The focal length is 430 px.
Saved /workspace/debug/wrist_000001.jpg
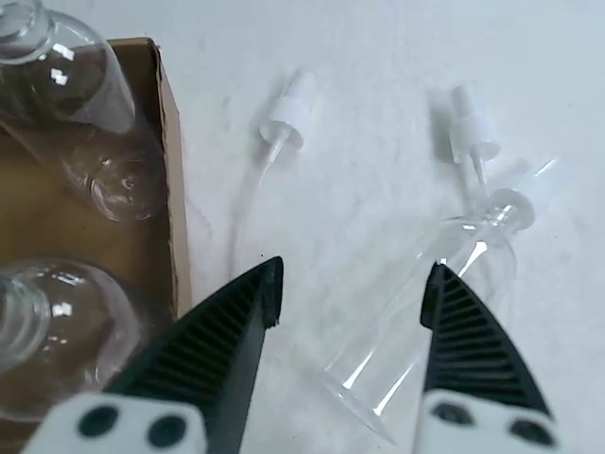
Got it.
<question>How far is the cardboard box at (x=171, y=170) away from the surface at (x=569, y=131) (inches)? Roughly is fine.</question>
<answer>Somewhere around 9 in.</answer>
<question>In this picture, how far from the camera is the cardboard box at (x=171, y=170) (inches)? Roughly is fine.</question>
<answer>I'd estimate 7 in.</answer>
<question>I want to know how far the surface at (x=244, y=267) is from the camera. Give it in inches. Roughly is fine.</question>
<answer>Its depth is about 8 in.</answer>
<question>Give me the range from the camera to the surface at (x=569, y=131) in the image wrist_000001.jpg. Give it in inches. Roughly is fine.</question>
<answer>Roughly 10 in from the viewpoint.</answer>
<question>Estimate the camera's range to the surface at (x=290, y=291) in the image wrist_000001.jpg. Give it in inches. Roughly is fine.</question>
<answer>It's about 8 in away.</answer>
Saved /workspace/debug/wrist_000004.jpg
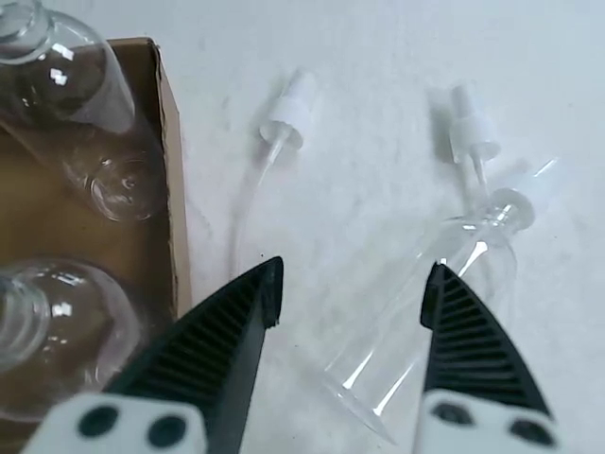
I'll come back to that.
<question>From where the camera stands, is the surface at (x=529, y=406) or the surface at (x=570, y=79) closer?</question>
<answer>Going with the surface at (x=529, y=406).</answer>
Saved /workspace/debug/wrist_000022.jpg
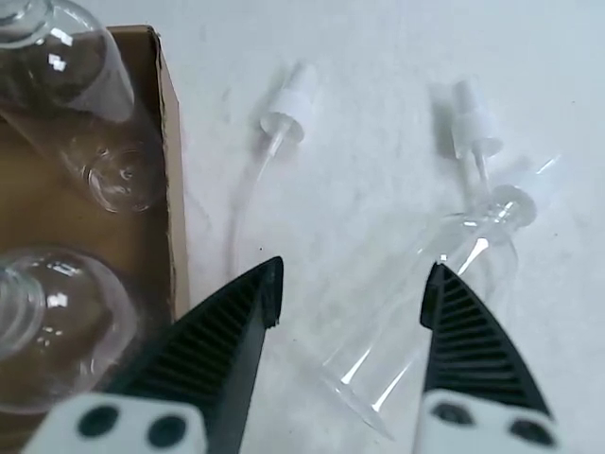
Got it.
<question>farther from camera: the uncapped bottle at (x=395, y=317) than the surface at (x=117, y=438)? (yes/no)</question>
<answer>yes</answer>
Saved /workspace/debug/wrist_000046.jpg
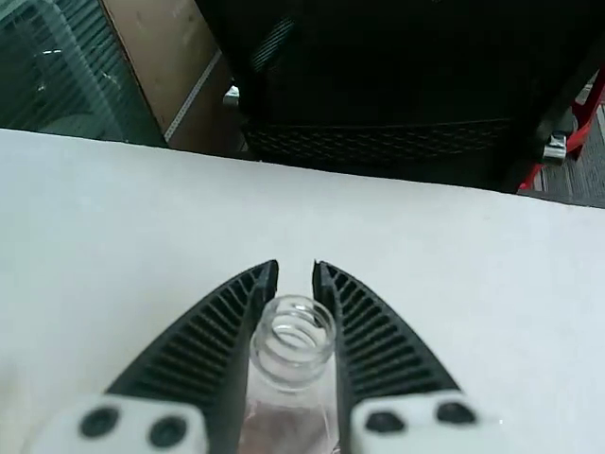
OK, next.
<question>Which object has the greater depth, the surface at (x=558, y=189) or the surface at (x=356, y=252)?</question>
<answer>It's the surface at (x=558, y=189).</answer>
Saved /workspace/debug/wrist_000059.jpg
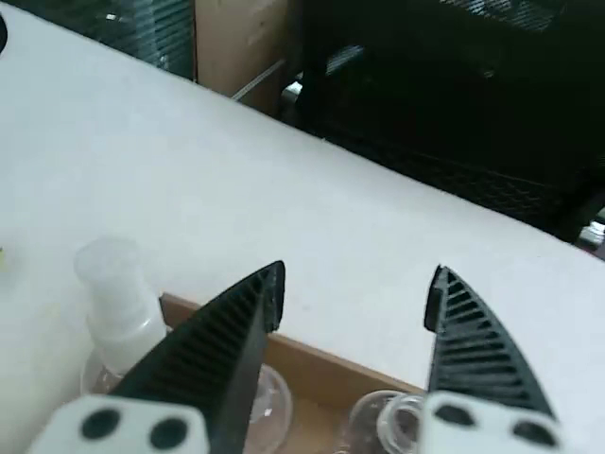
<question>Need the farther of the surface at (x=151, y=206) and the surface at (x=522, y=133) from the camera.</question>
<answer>The surface at (x=522, y=133).</answer>
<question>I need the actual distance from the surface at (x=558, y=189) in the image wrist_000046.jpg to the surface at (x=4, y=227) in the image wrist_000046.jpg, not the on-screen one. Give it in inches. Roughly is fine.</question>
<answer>Somewhere around 60 in.</answer>
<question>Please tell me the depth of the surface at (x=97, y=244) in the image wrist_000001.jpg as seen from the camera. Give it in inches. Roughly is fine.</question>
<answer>The camera is 8 in from the surface at (x=97, y=244) in the image wrist_000001.jpg.</answer>
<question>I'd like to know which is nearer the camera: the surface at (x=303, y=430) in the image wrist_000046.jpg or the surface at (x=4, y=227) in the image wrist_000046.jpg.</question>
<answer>The surface at (x=303, y=430) in the image wrist_000046.jpg, by the look of it.</answer>
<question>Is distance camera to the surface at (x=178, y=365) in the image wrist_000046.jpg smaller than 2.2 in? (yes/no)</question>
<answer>no</answer>
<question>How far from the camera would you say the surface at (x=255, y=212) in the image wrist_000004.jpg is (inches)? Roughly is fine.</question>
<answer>The surface at (x=255, y=212) in the image wrist_000004.jpg sits about 9 in away.</answer>
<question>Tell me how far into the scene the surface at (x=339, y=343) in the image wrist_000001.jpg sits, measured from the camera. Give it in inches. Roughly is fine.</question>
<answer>It's about 8 in away.</answer>
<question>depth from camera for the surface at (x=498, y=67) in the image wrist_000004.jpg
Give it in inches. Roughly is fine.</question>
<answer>That's 11 in.</answer>
